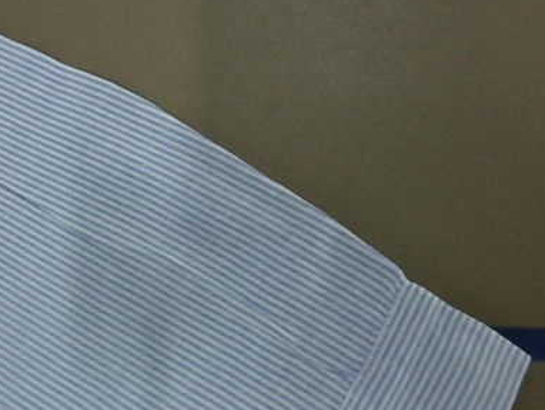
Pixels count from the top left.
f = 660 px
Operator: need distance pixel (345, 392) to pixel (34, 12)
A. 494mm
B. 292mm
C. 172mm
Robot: C
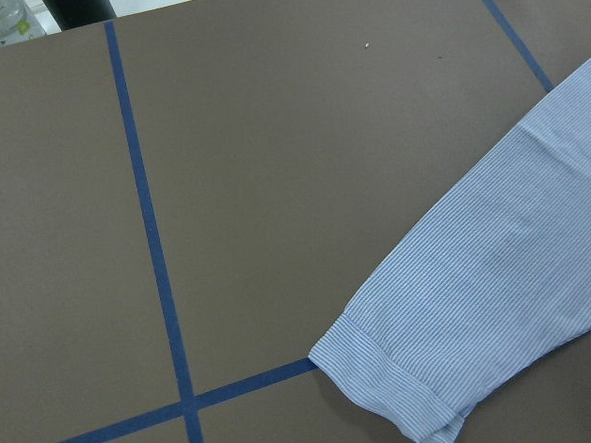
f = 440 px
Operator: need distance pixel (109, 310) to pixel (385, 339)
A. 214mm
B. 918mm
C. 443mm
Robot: A
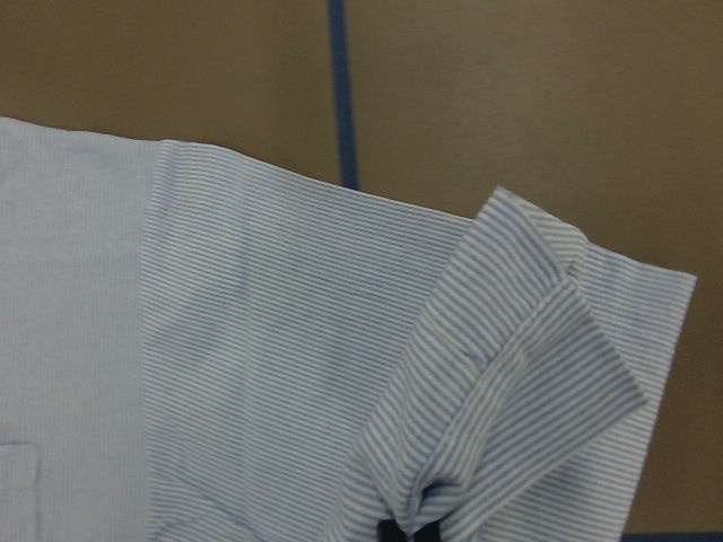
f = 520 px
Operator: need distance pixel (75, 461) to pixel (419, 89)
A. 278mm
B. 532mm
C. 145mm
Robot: A
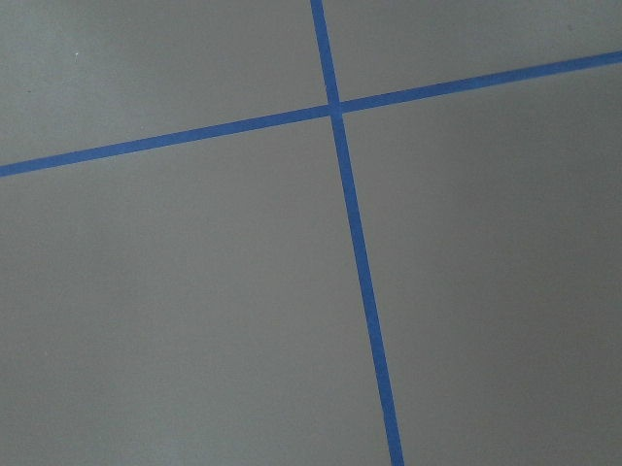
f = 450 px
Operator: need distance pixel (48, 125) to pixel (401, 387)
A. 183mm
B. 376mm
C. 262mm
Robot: B
